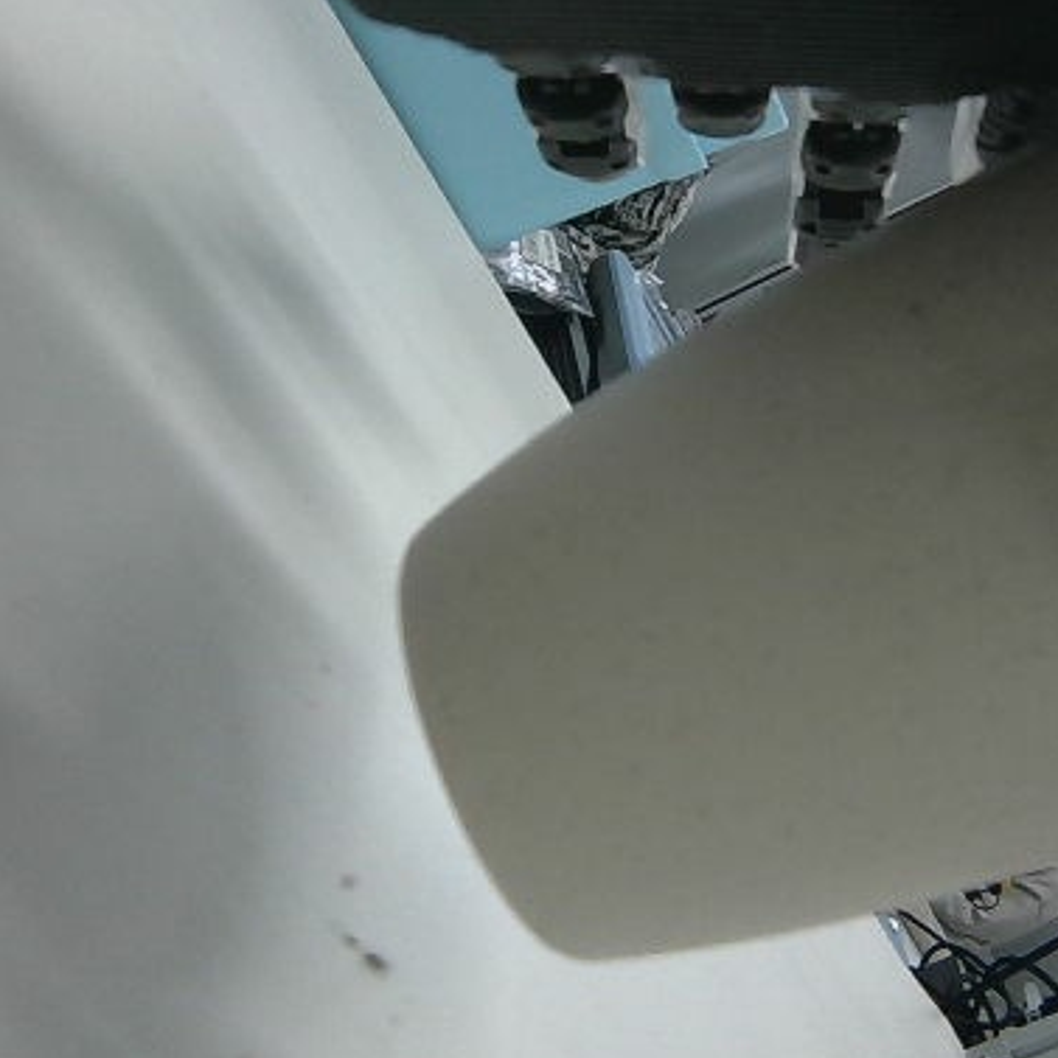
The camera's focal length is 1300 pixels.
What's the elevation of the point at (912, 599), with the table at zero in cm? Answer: 9.6 cm
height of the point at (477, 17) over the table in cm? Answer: 8.6 cm
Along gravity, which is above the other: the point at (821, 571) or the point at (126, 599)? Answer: the point at (821, 571)
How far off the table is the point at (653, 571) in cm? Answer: 7.6 cm
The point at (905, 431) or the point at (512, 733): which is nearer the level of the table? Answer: the point at (512, 733)
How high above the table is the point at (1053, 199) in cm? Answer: 12.0 cm
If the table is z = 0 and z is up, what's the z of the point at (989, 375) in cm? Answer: 10.9 cm
